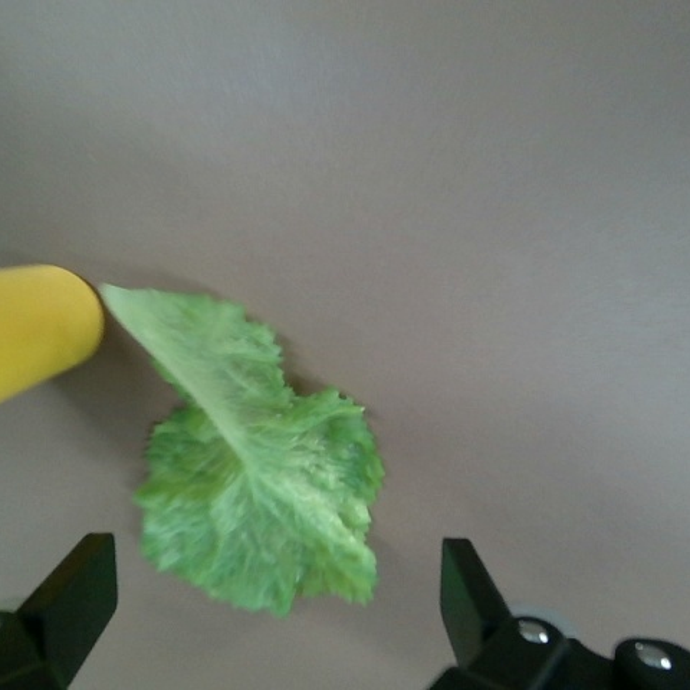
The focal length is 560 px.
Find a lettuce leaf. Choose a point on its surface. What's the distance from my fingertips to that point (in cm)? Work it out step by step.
Where the fingertips would meet: pixel (283, 550), depth ≈ 16.4 cm
Lettuce leaf: pixel (256, 495), depth ≈ 24.3 cm
Ahead = object depth - fingertip depth = 24.3 - 16.4 = 7.9 cm
Right of the fingertips ≈ -1.7 cm
Down from the fingertips ≈ 0.5 cm
Straight-line distance = sqrt(ahead^2 + right^2 + down^2) = sqrt(7.9^2 + (-1.7)^2 + 0.5^2) = 8.1 cm
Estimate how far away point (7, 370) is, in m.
0.180
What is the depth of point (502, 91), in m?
0.222
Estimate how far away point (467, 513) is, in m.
0.260
